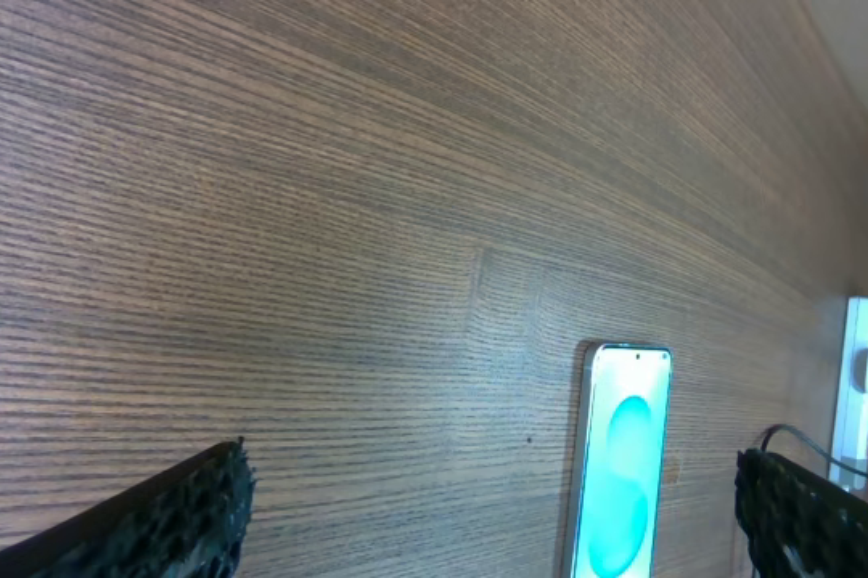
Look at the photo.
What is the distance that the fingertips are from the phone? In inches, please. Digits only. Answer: 7.2
